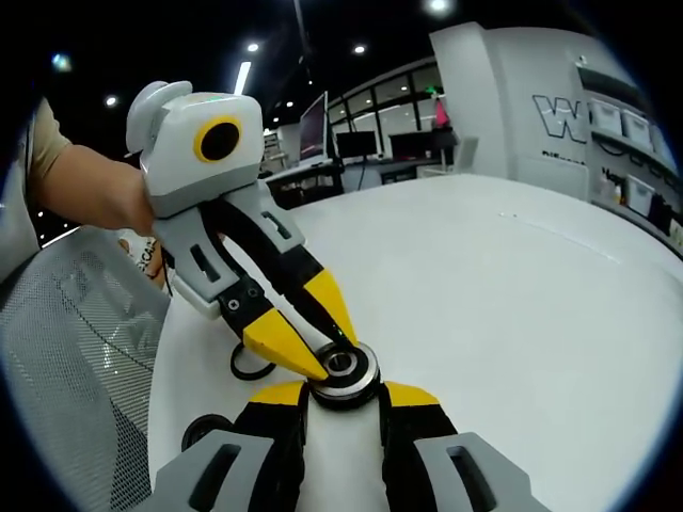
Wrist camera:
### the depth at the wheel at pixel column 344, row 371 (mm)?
115mm

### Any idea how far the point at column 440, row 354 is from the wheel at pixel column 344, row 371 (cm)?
6.8cm

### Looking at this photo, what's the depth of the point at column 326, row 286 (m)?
0.131m

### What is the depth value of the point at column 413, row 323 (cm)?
16.7cm

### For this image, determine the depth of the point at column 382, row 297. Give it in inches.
8.0in

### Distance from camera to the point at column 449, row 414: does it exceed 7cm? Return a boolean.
true

